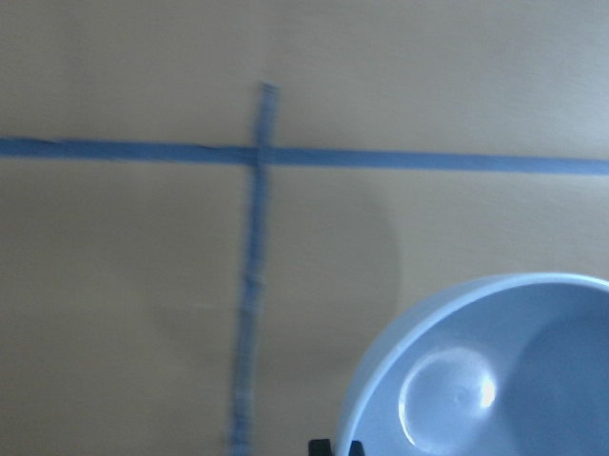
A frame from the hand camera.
camera range to point [108, 230]	218 millimetres
range to point [210, 337]	235 millimetres
depth of point [510, 403]	201 millimetres
point [349, 125] vs point [587, 123] farther	point [587, 123]
point [188, 437] range from camera	238 millimetres
